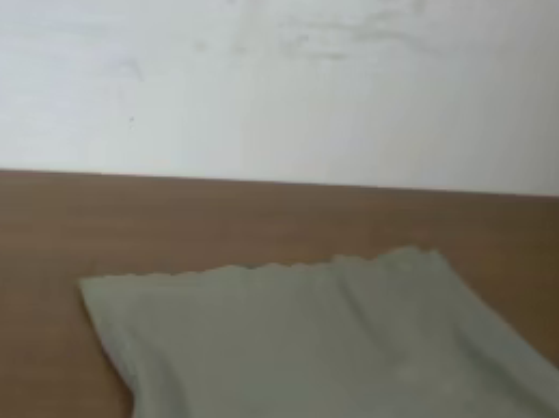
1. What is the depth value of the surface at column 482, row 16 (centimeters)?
about 59.1cm
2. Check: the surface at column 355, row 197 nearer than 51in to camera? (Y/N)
Y
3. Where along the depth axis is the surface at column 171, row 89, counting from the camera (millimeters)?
about 605mm
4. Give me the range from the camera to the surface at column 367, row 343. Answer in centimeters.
about 42.5cm
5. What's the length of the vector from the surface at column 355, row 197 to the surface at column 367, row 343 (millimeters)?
about 220mm
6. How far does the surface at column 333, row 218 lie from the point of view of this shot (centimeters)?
about 58.1cm
